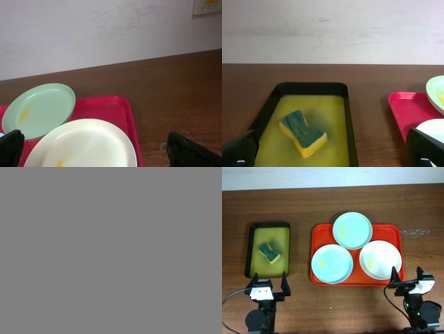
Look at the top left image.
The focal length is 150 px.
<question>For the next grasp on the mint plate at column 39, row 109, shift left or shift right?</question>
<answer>Left.</answer>
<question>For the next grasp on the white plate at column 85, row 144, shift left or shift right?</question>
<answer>Left.</answer>
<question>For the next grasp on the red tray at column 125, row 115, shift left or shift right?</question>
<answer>Right.</answer>
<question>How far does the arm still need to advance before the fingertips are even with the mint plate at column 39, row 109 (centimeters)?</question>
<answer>26.5 cm.</answer>
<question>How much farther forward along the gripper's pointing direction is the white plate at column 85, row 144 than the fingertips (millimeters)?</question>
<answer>143 mm.</answer>
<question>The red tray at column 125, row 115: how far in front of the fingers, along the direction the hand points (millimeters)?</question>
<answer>212 mm.</answer>
